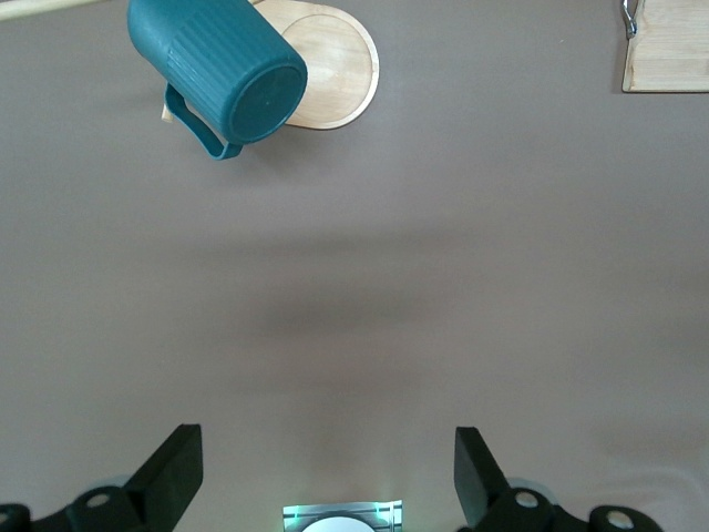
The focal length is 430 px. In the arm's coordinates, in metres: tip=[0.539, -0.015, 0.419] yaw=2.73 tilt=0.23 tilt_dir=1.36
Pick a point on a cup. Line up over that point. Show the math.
Cup: at (221, 72)
Spot straight below the gripper: (334, 220)
Error right in the picture ≈ -0.062 m
Error up in the picture ≈ 0.145 m
Picture right, in the arm's axes = (cos(yaw), sin(yaw)) = (cos(2.73), sin(2.73)) = (-0.916, 0.400)
Picture up, in the arm's axes = (-sin(yaw), cos(yaw)) = (-0.400, -0.916)
Move = error right × picture right + error up × picture up = -0.062 × (-0.916, 0.400) + 0.145 × (-0.400, -0.916) = (-0.001, -0.158) m
New position = tip + move = (0.539, -0.015) + (-0.001, -0.158) = (0.538, -0.173) m
Length of the move = √((-0.001)² + (-0.158)²) = 0.158 m
Already lined up (within 0.02 m)? 0.158 ≥ 0.02, so no
